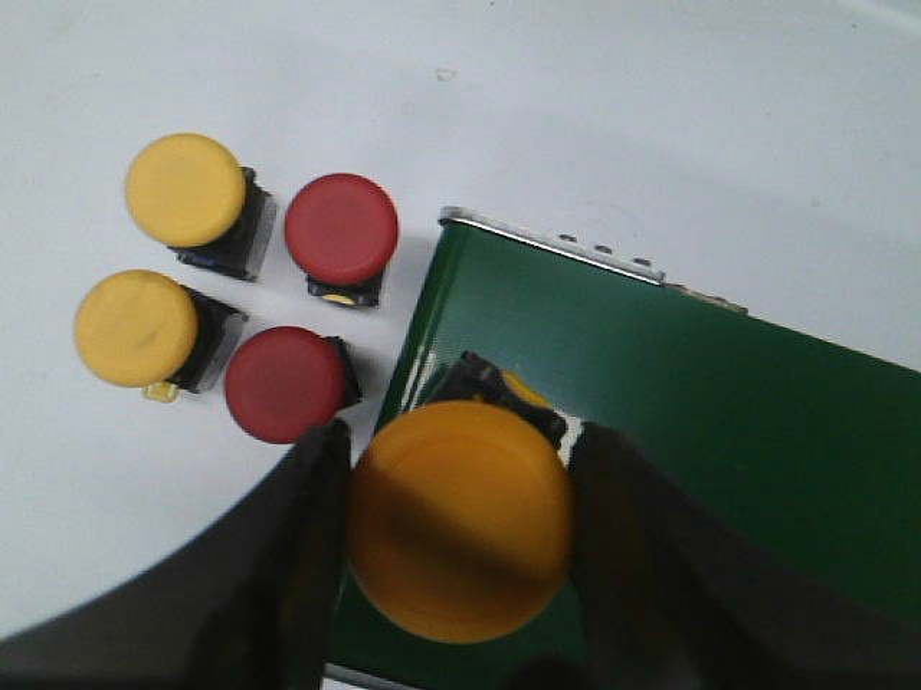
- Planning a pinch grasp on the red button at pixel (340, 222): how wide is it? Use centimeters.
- ~3.7 centimeters
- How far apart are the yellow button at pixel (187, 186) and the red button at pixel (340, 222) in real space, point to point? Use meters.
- ~0.051 meters
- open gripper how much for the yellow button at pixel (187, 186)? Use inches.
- ~1.5 inches
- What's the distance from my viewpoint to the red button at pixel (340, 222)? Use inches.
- ~9.3 inches
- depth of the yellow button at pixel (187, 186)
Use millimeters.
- ~234 millimeters
